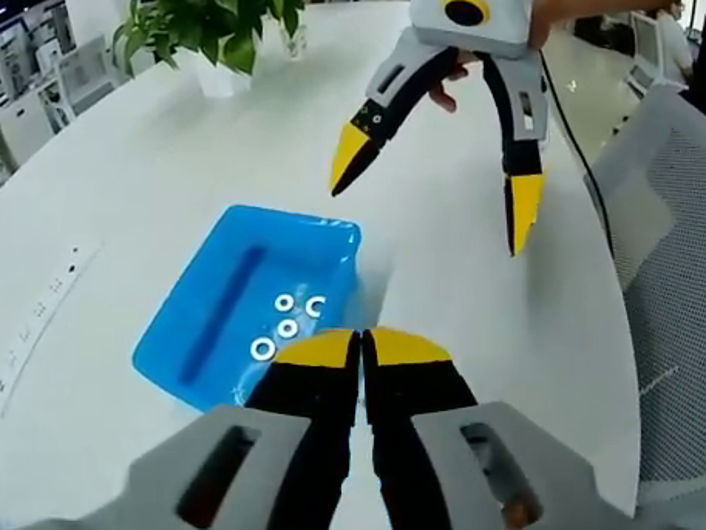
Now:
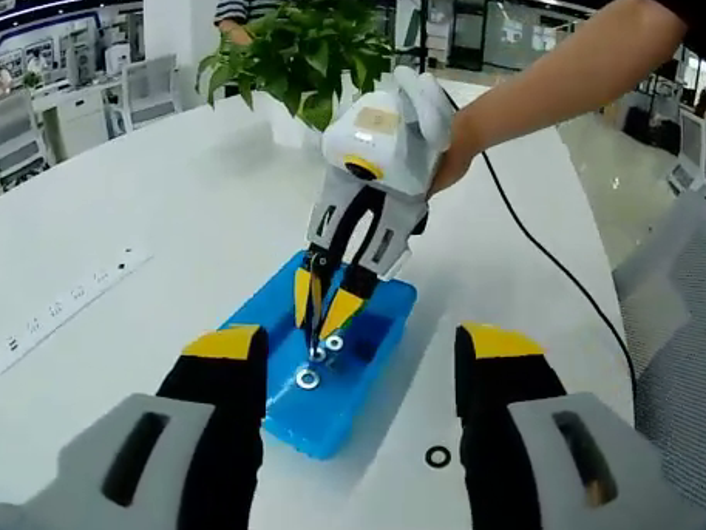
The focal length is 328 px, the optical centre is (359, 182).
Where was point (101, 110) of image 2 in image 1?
[42, 112]
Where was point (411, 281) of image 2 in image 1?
[356, 220]
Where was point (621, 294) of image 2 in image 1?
[597, 199]
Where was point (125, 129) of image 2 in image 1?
[69, 120]
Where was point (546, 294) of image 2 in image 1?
hidden
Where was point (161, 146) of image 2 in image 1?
[97, 130]
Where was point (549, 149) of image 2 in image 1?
hidden
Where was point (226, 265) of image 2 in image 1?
[168, 238]
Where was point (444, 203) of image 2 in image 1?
hidden
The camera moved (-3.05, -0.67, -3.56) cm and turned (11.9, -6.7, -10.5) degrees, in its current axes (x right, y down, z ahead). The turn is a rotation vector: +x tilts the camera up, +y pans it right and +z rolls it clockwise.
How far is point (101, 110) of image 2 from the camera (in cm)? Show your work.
In image 1: (42, 112)
Lens distortion: too large to triangulate
Estimated depth ≈ 180.2 cm
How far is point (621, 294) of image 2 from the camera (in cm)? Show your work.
In image 1: (597, 199)
Lens distortion: too large to triangulate
Estimated depth ≈ 31.6 cm
